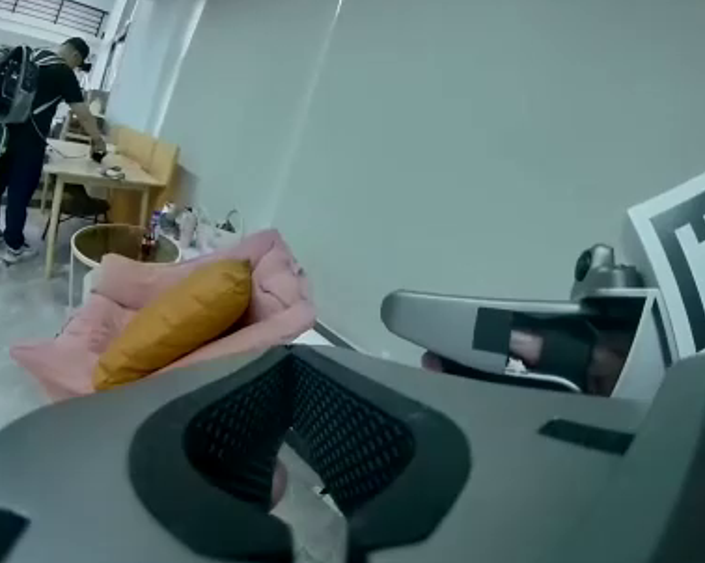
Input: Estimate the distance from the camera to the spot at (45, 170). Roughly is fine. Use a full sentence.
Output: Relative to the camera, the spot at (45, 170) sits at a depth of 34 inches.
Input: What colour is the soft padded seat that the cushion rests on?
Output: Pink
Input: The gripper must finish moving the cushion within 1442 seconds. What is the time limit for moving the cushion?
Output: 1442 seconds
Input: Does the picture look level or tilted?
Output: The picture looks tilted, with the room leaning at an angle.
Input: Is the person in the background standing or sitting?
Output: Standing
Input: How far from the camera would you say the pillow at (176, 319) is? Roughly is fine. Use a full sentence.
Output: Looking through the camera, the pillow at (176, 319) is about 19 inches away.
